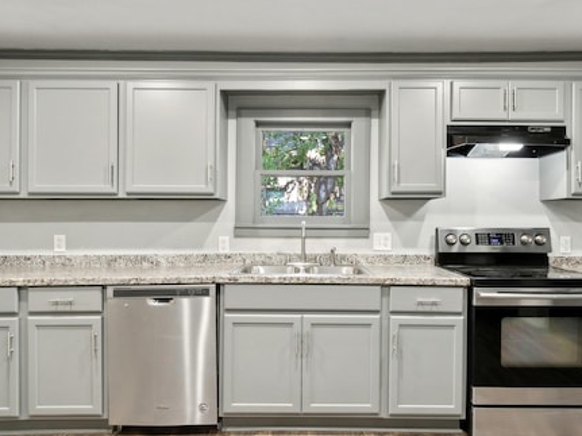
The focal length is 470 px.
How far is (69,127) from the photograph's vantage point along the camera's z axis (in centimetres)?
301

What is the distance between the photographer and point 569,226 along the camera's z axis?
3244mm

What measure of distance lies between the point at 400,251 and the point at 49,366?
2.28 m

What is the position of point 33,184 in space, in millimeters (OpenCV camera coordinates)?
(-1607, -208, 3010)

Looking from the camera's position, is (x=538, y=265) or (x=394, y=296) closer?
(x=394, y=296)

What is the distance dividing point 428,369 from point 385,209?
45.4 inches

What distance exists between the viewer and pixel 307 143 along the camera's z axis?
136 inches

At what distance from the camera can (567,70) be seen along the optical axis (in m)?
2.93

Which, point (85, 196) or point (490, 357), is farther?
point (85, 196)

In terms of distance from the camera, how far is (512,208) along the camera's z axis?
10.7ft

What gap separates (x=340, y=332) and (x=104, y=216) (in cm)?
183

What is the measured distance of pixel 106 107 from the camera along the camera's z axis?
302cm

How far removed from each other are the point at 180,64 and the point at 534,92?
234 cm

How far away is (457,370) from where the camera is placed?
2.59 m

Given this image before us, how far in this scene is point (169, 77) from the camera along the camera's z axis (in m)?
3.02

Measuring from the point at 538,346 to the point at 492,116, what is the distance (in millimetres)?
1404

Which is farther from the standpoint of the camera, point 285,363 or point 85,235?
point 85,235

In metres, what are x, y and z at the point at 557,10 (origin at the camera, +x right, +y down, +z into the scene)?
(1.50, -1.17, 2.65)

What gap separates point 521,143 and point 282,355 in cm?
193

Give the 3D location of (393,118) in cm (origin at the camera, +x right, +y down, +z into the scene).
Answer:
(65, -63, 298)

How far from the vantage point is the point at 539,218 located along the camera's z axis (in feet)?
10.7
